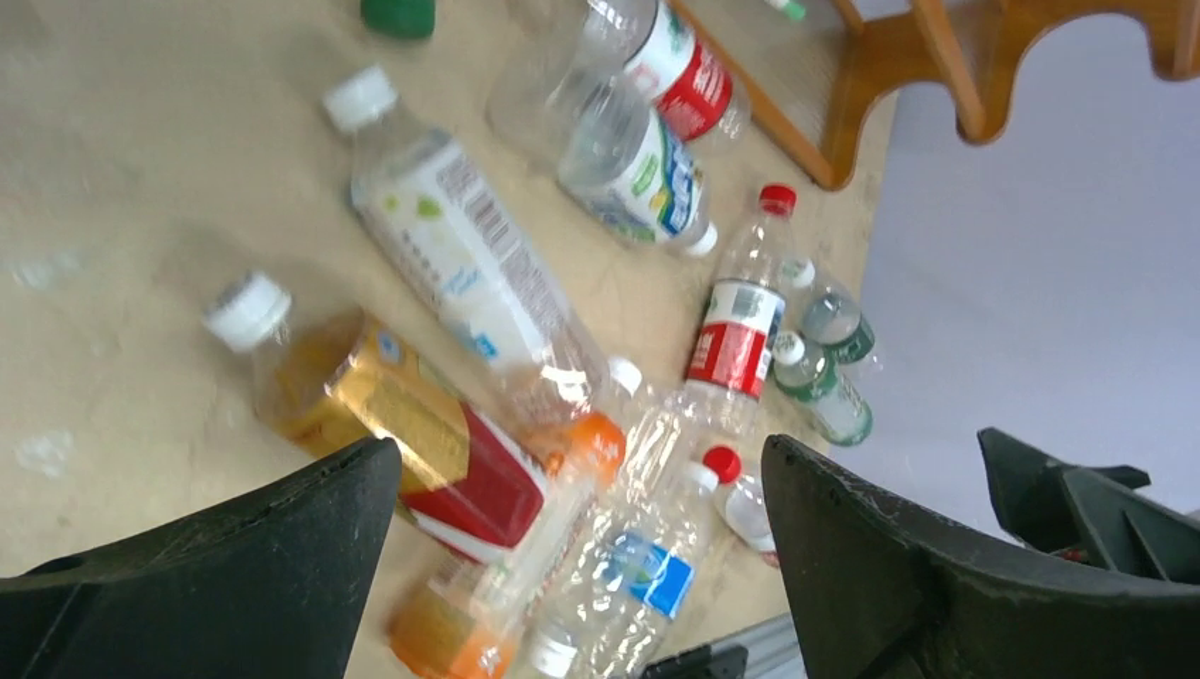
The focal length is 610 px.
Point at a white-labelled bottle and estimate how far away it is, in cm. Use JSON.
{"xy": [572, 116], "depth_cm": 33.0}
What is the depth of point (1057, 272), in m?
0.695
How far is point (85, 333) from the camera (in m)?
0.234
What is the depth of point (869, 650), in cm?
8.8
